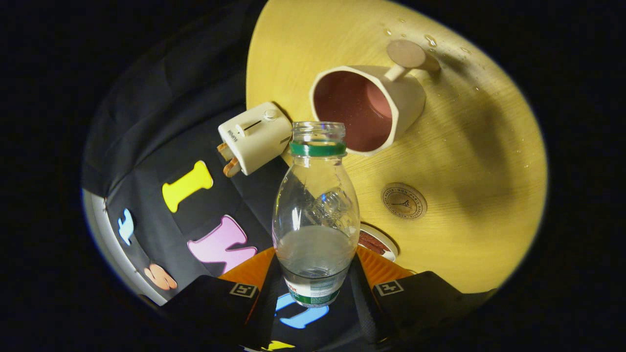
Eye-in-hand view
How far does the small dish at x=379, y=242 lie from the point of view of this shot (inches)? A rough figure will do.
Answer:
Approximately 16 in.
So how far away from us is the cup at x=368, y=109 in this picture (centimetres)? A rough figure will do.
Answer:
Around 17 cm.
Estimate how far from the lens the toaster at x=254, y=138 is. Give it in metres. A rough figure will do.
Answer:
The toaster at x=254, y=138 sits about 0.33 m away.
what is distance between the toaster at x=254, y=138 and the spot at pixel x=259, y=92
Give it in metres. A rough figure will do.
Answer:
~0.21 m
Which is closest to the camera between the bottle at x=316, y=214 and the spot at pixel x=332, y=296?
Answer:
the bottle at x=316, y=214
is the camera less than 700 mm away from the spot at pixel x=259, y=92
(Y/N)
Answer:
Y.
